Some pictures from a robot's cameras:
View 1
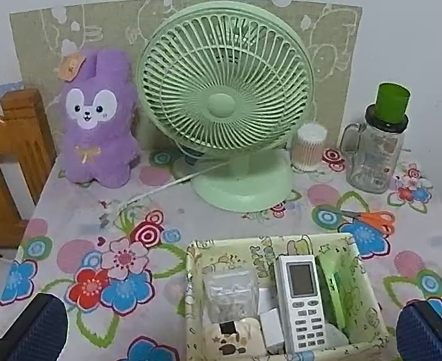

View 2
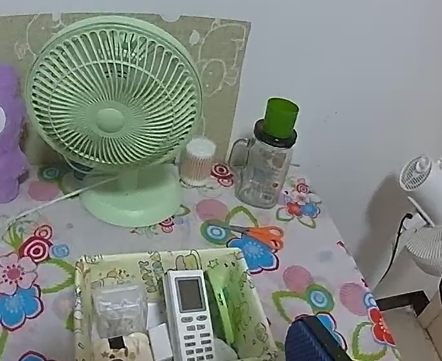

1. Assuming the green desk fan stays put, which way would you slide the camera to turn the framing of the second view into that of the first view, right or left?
Left.
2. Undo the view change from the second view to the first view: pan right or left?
Right.
